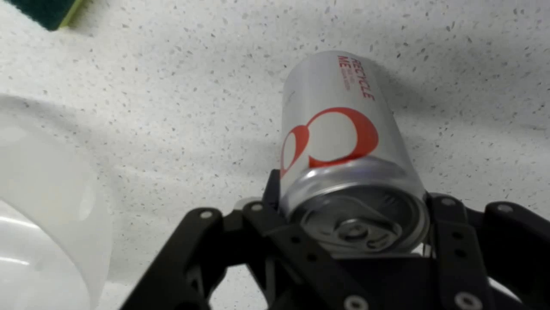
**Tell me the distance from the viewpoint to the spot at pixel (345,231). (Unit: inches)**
5.1 in.

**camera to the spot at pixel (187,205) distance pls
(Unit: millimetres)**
271 mm.

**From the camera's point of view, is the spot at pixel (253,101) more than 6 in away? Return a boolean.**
True

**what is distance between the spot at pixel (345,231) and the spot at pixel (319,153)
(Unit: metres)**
0.034 m.

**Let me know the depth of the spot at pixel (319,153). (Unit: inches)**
5.0 in.

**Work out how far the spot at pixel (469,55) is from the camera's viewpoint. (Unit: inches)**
7.5 in.

